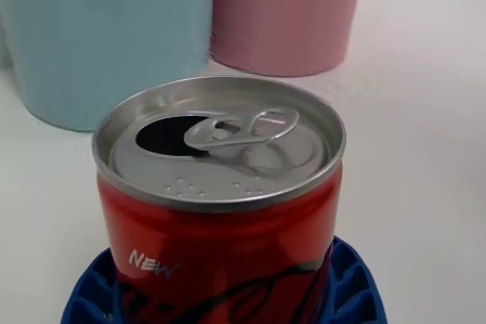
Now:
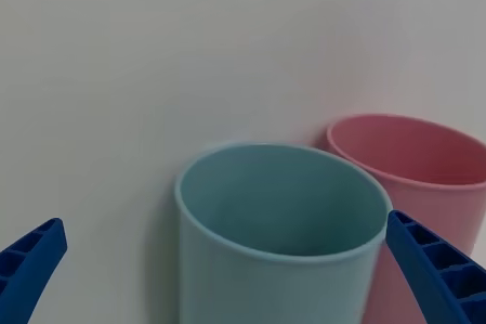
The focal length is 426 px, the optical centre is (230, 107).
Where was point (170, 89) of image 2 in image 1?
out of view
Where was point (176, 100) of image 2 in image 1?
out of view
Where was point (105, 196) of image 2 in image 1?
out of view
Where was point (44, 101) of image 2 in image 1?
out of view
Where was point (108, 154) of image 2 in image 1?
out of view
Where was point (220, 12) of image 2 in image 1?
out of view
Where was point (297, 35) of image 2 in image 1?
out of view
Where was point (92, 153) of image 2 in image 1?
out of view
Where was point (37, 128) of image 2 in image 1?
out of view
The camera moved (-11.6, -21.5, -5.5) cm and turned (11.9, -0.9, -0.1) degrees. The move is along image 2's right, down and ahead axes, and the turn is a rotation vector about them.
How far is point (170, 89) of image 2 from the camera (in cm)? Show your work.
In image 1: out of view, so can't triangulate
Depth ≈ 34.7 cm
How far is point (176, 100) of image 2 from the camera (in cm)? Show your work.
In image 1: out of view, so can't triangulate
Depth ≈ 35.4 cm
